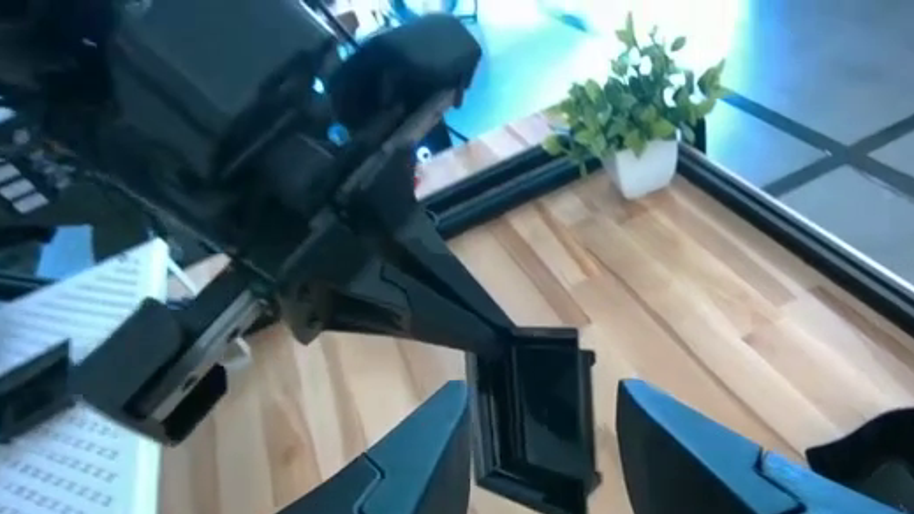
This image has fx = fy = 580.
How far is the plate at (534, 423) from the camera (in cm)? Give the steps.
True size ≈ 6.4 cm
Edges: (529, 327), (535, 509)
Apparent size = √((535 - 529)² + (509 - 327)²) = 182 px
Distance from the camera = focal length × true size / apparent size = 580 × 6.4 / 182 = 20.4 cm
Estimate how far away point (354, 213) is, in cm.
20.5
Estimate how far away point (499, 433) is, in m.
0.21
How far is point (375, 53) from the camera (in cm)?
20.6
